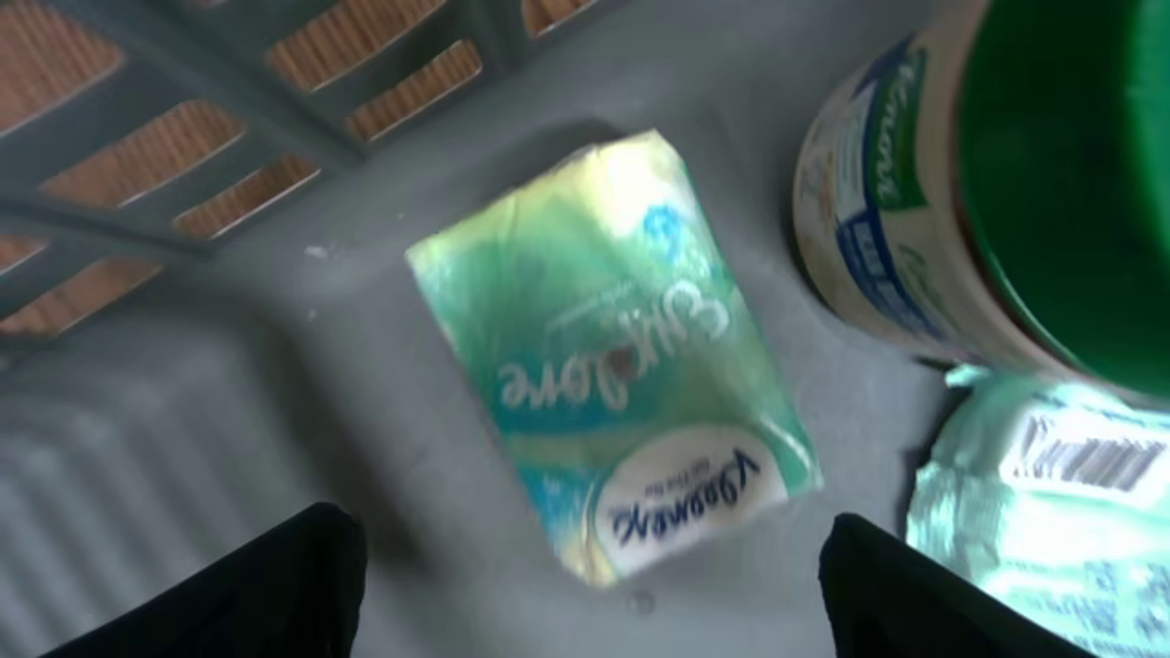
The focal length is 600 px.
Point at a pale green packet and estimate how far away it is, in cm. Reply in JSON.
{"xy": [582, 295], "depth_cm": 10.2}
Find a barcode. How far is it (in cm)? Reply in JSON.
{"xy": [1099, 463], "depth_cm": 11.3}
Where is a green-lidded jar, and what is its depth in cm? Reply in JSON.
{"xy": [984, 167], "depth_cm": 6.5}
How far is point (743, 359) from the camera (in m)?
0.105
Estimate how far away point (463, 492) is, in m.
0.136
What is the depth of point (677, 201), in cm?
10.3
